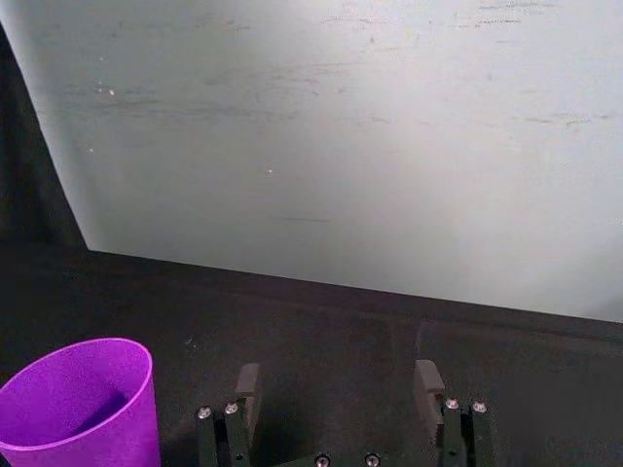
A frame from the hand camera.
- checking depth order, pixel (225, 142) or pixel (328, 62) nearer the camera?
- Pixel (328, 62).
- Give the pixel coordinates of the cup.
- (83, 409)
